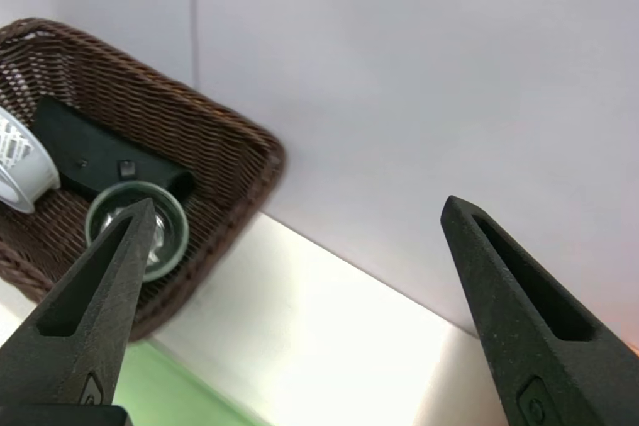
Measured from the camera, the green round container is 345 mm away.
